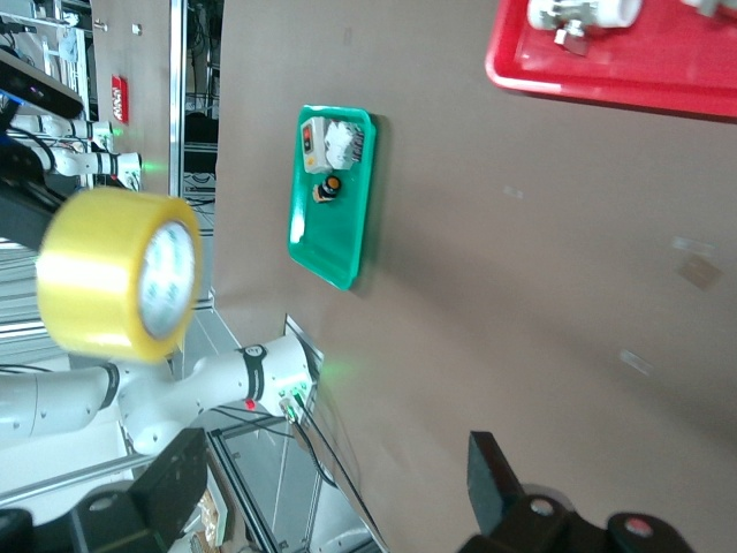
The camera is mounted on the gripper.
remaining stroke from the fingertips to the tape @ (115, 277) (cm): 6.7
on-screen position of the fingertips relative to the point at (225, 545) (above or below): above
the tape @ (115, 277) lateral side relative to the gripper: left
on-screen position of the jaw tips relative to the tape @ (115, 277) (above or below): below
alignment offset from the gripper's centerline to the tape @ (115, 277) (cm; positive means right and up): [-11.8, 5.3]
